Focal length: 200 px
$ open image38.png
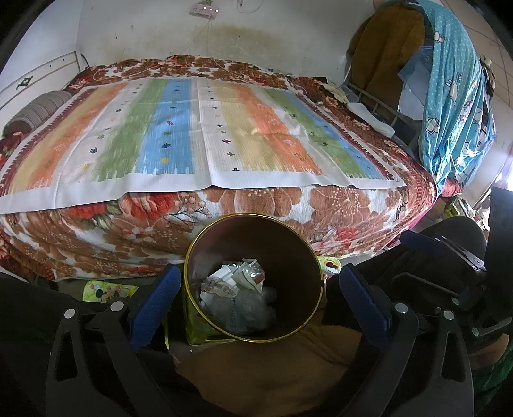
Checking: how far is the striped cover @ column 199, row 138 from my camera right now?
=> 43.6 centimetres
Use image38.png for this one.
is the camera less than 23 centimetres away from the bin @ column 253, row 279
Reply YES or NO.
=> NO
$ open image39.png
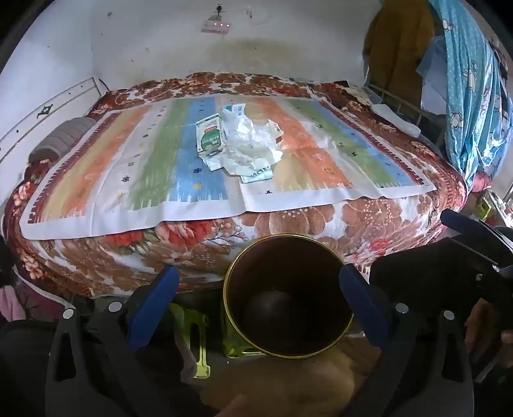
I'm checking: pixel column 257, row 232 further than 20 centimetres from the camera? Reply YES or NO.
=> YES
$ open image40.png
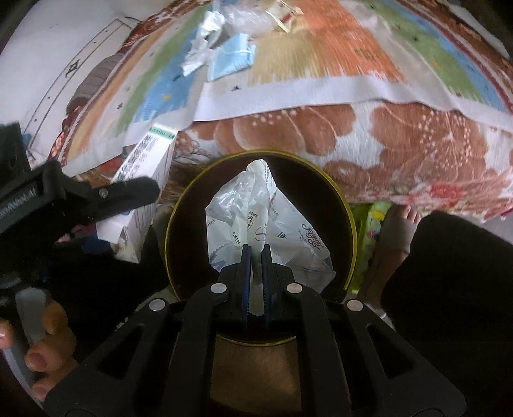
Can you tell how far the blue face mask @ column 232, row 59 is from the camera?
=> 22.3 centimetres
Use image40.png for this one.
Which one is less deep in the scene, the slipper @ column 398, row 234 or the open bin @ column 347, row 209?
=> the open bin
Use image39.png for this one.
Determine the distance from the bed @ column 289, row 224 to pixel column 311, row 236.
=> 6.6 centimetres
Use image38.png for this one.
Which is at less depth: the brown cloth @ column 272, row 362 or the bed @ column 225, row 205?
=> the brown cloth
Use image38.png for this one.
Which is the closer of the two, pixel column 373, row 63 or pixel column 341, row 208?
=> pixel column 341, row 208
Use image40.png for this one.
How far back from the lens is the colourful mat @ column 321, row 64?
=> 19.9 centimetres
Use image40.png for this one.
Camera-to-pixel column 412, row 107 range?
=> 15.5 centimetres
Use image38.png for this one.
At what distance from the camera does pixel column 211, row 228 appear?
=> 35.5 centimetres
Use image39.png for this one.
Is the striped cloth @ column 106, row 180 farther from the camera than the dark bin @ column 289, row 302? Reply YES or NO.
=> NO
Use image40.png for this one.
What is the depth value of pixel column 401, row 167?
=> 20.8 centimetres
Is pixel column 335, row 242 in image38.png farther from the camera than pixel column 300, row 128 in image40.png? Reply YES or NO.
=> YES
